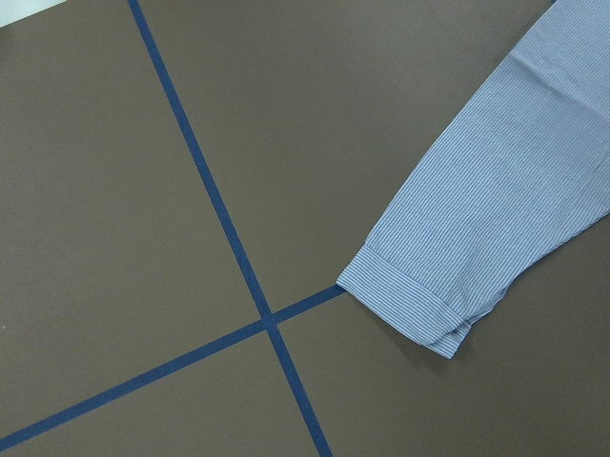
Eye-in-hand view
Q1. What distance separates the cuff at (386,290) from the camera?
A1. The cuff at (386,290) has a depth from the camera of 15.2 in.

Q2. check: width of the cuff at (386,290) < 0.72 in? (Y/N)
A2. N

Q3. How much does the cuff at (386,290) measure along its longest side?
A3. Measured along its longest side, the cuff at (386,290) is about 4.5 in.

